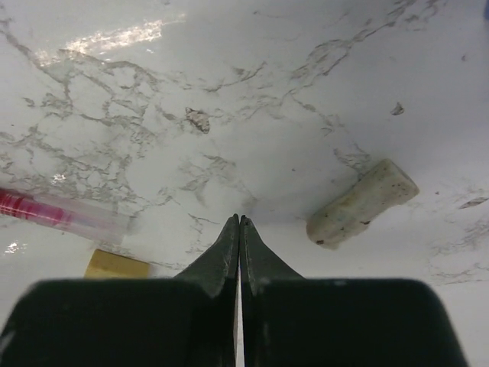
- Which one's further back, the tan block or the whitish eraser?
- The tan block is deeper.
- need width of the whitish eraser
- Roughly 1.9 cm.
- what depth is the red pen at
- The depth is 14.1 cm.
